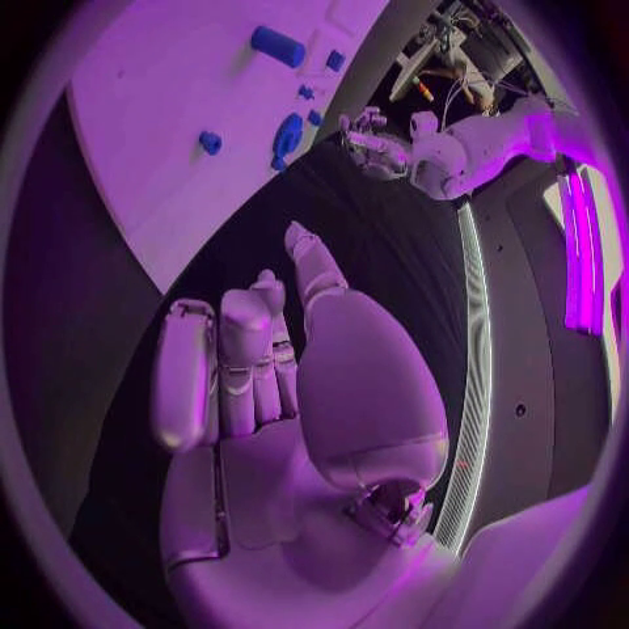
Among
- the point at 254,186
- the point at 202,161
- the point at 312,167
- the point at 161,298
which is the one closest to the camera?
the point at 202,161

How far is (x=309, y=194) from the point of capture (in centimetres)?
74.9

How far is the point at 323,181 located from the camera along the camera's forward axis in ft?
2.652

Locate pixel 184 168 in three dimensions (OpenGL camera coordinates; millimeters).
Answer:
(-97, 90, -96)

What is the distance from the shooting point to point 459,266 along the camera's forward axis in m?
1.346

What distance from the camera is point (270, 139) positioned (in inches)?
7.62

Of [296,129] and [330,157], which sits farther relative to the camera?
[330,157]

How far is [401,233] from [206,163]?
3.744ft

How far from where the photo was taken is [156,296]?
6.55 inches

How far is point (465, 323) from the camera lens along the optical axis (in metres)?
1.148

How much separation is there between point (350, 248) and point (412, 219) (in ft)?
2.421

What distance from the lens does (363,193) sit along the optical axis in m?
0.927

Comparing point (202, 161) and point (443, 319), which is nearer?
point (202, 161)

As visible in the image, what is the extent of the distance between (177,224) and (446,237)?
197.6cm

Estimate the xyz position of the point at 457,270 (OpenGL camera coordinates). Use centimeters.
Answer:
(141.2, 33.1, -130.4)

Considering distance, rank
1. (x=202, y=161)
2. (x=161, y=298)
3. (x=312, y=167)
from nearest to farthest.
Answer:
(x=202, y=161) < (x=161, y=298) < (x=312, y=167)

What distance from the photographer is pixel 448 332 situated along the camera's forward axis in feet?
3.226

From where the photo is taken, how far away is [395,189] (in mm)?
1119

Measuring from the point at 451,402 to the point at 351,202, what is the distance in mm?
1161

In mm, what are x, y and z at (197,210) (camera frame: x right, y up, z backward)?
(-122, 89, -153)

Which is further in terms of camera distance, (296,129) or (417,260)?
(417,260)

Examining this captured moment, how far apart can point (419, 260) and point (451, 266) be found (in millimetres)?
577

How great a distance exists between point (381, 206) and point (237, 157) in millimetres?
1048
